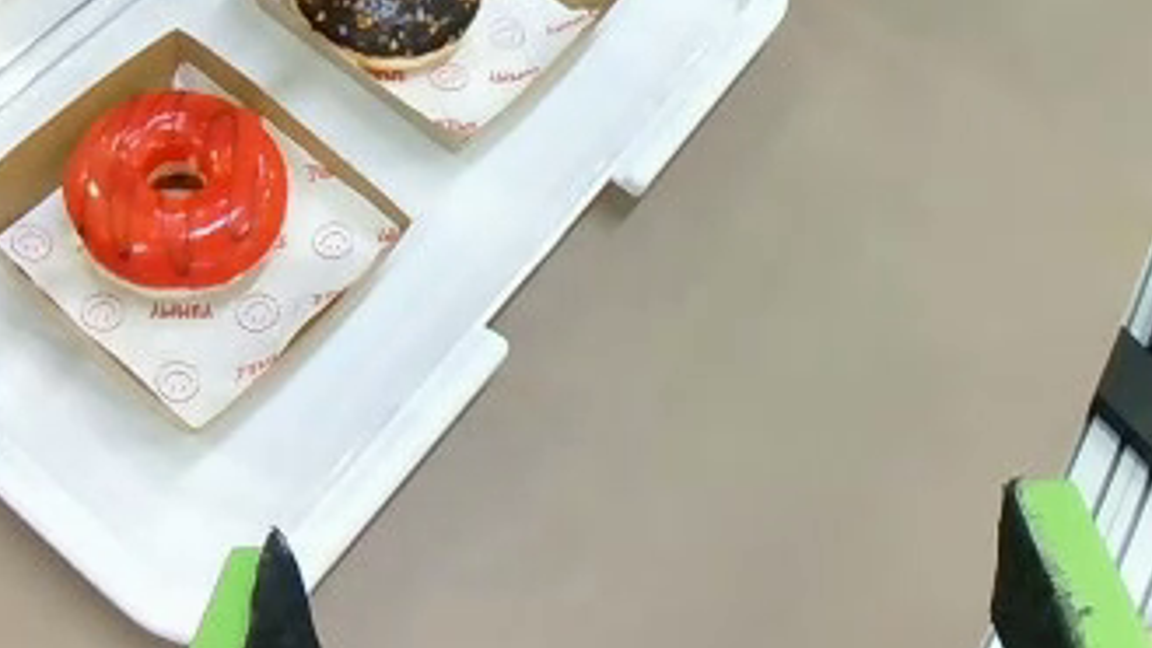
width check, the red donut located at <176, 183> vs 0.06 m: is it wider yes
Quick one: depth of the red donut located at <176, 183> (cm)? 51.2
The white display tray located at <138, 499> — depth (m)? 0.459
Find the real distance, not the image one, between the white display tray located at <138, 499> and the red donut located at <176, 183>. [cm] 13.2
